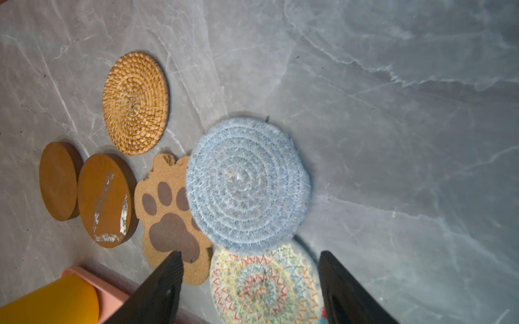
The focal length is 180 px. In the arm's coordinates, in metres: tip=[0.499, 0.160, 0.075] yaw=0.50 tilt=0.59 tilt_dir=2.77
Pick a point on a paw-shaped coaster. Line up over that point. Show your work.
Paw-shaped coaster: pixel (172, 231)
Going straight down, the gripper lands at: (277, 225)
Error right in the image ≈ -0.112 m
Error up in the image ≈ -0.024 m
Image right, in the arm's axes = (cos(yaw), sin(yaw)) = (cos(0.50), sin(0.50)) = (0.878, 0.479)
Image up, in the arm's axes = (-sin(yaw), cos(yaw)) = (-0.479, 0.878)
Move = error right × image right + error up × image up = -0.112 × (0.878, 0.479) + (-0.024) × (-0.479, 0.878) = (-0.087, -0.075) m
Goal = tip + move = (0.499, 0.160) + (-0.087, -0.075) = (0.412, 0.085) m
Length of the move = √((-0.087)² + (-0.075)²) = 0.115 m
Lined up to begin with (within 0.02 m)? 0.115 ≥ 0.02, so no
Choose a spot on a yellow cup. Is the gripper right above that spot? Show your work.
Yellow cup: pixel (65, 301)
Going straight down, the gripper lands at: (277, 225)
Error right in the image ≈ -0.253 m
Error up in the image ≈ -0.116 m
Image right, in the arm's axes = (cos(yaw), sin(yaw)) = (cos(0.50), sin(0.50)) = (0.878, 0.479)
Image up, in the arm's axes = (-sin(yaw), cos(yaw)) = (-0.479, 0.878)
Move = error right × image right + error up × image up = -0.253 × (0.878, 0.479) + (-0.116) × (-0.479, 0.878) = (-0.167, -0.223) m
Goal = tip + move = (0.499, 0.160) + (-0.167, -0.223) = (0.332, -0.063) m
Length of the move = √((-0.167)² + (-0.223)²) = 0.279 m
Lined up (within 0.02 m)? 0.279 ≥ 0.02, so no
